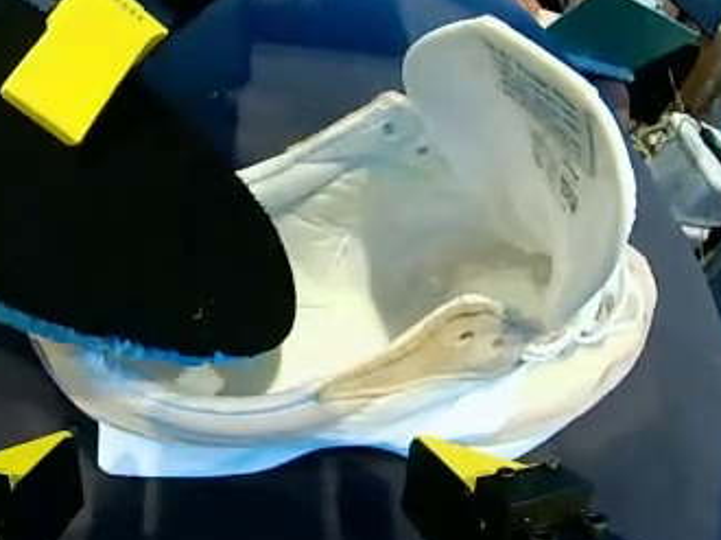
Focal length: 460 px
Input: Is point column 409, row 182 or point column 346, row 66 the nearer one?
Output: point column 409, row 182
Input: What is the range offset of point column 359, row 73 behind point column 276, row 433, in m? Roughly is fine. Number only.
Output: 0.23
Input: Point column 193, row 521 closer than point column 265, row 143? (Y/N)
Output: Y
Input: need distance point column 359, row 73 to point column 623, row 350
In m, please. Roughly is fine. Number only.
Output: 0.28
